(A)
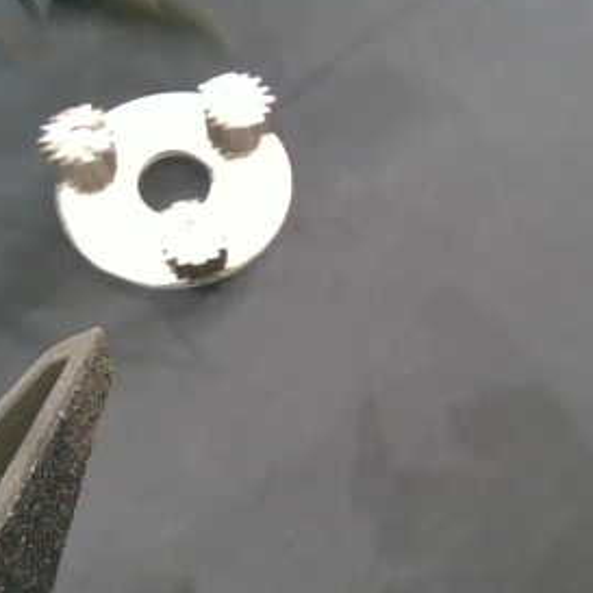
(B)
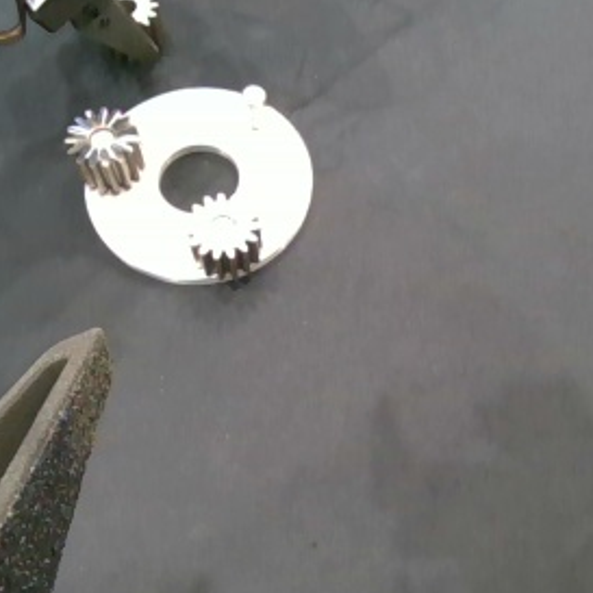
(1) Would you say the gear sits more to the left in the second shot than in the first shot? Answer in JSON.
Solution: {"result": "yes"}
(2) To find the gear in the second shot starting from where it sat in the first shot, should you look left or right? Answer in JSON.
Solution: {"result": "left"}
